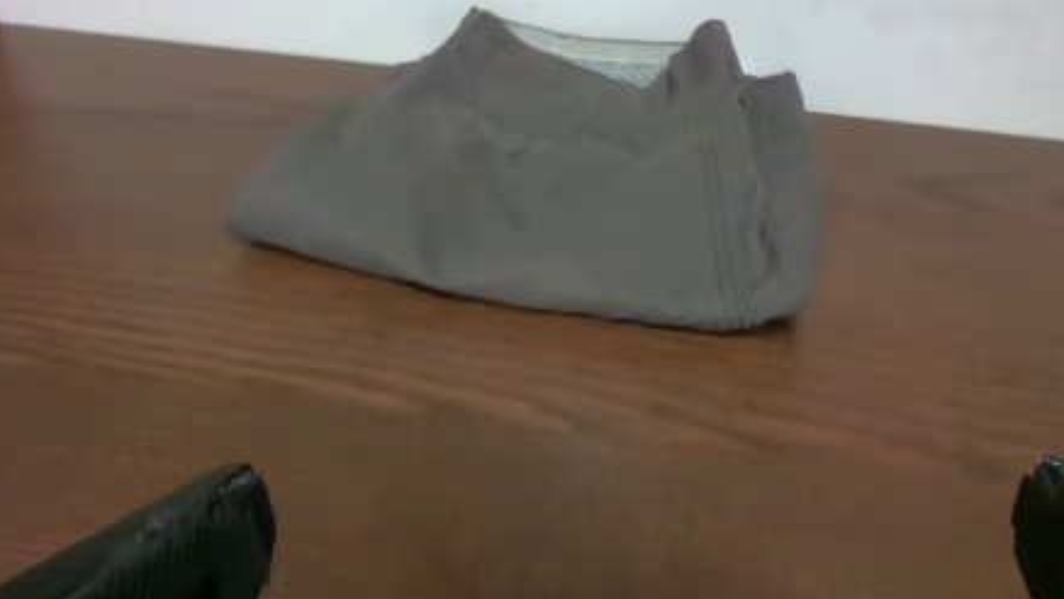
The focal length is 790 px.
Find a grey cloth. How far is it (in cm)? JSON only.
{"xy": [529, 183], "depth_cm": 44.3}
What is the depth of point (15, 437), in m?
0.288
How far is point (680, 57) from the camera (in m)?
0.546
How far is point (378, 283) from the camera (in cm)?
38.3
